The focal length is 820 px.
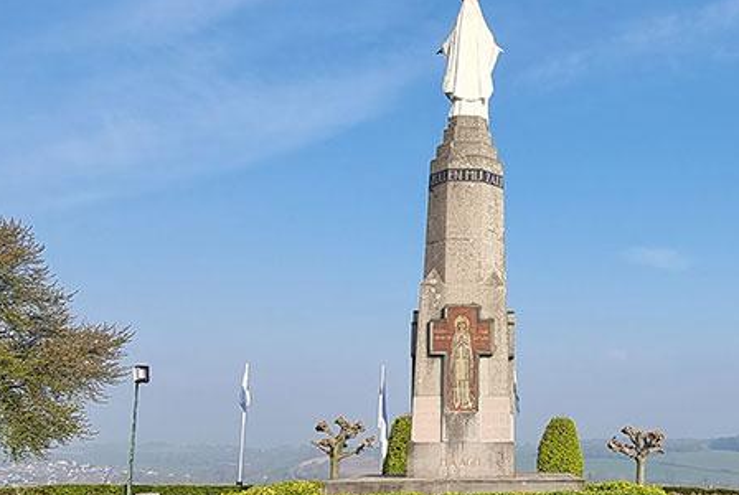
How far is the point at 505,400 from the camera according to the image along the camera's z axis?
2129cm

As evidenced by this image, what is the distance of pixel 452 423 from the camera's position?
21164 millimetres

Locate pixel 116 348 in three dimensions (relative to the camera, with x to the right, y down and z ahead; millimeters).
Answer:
(-12974, 5408, 43391)

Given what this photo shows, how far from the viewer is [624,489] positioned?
1793 cm

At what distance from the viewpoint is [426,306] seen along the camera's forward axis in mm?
22024

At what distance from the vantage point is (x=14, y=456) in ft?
135

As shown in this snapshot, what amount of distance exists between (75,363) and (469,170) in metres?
26.6

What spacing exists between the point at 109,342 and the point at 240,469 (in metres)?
10.7

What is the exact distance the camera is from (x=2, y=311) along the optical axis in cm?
4190

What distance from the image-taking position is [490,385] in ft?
69.9

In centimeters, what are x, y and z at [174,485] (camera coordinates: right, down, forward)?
(-936, 1167, 3985)

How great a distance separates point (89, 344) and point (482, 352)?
2713 centimetres

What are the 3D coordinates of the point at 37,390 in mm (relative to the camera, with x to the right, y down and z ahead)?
(-15903, 7036, 40598)

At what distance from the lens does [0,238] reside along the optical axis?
1655 inches

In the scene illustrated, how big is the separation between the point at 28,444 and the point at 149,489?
7.11 metres

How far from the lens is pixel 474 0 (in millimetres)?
25107

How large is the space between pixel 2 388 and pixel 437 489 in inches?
1080
